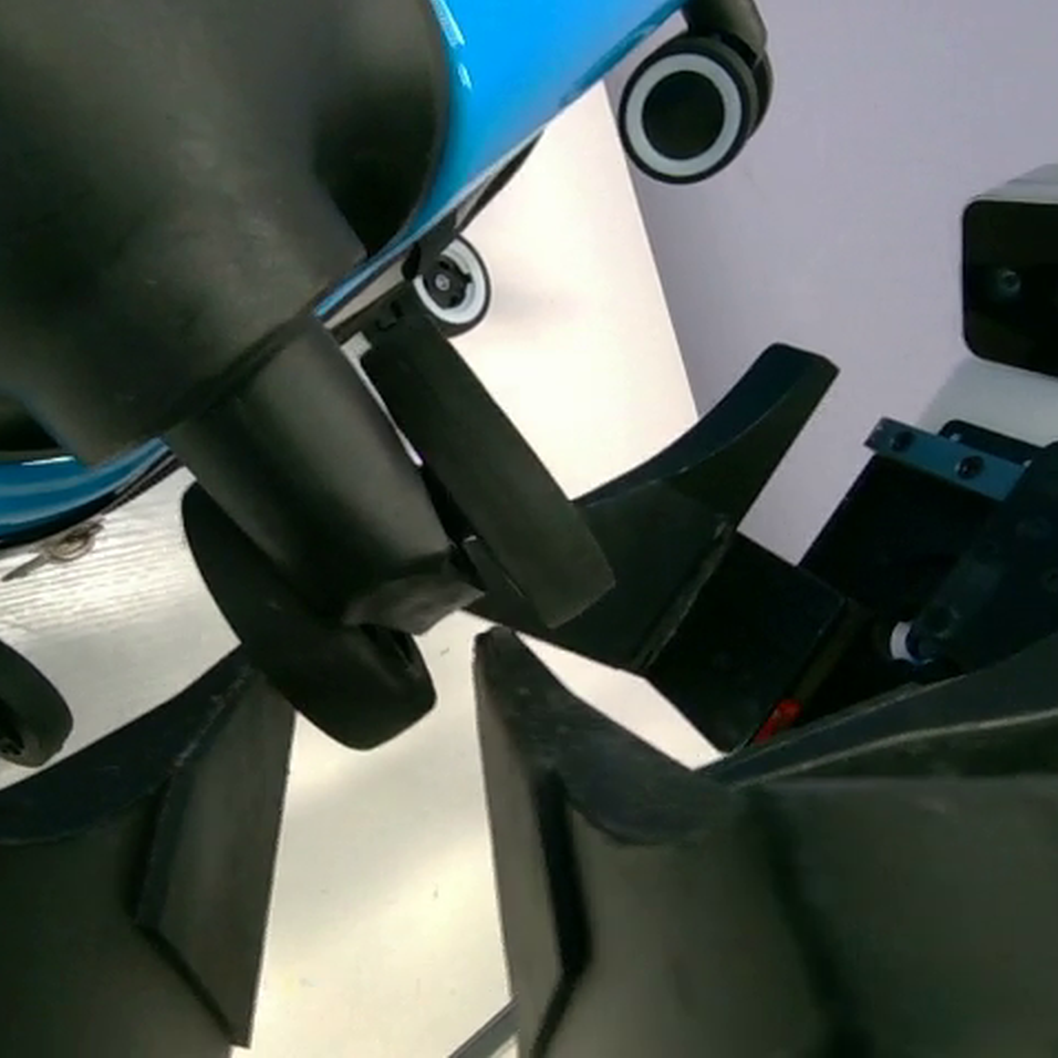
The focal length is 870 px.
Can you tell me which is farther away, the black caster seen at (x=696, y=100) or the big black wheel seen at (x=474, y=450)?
I think the black caster.
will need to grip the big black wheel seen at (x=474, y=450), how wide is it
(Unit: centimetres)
Approximately 1.4 centimetres.
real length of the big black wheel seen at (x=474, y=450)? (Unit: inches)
Maybe 2.0 inches.
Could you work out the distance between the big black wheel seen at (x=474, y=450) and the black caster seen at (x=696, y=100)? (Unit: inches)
About 11.8 inches apart.
